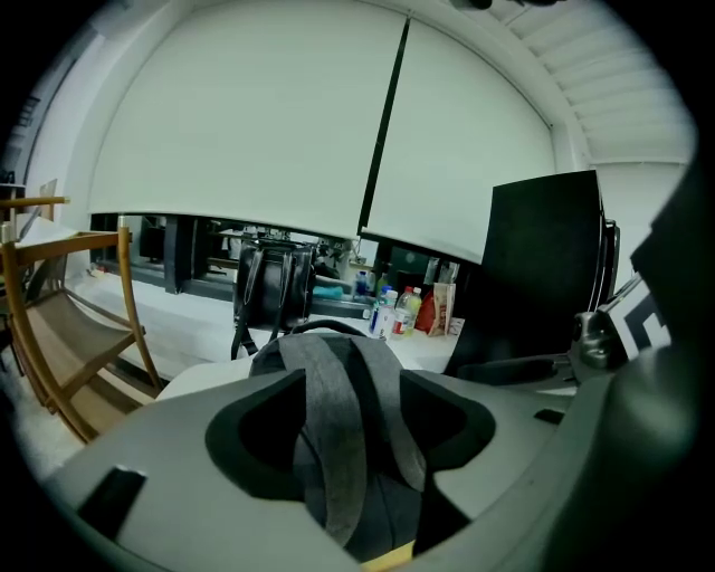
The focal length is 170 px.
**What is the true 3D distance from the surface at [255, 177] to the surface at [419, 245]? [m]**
Around 0.699 m.

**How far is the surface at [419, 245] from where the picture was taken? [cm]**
Roughly 68.7 cm.

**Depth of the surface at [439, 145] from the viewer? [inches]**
The depth is 23.3 in.

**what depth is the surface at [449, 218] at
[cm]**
Around 68.8 cm.

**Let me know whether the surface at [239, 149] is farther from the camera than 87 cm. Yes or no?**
no

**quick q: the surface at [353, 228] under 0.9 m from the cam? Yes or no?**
yes

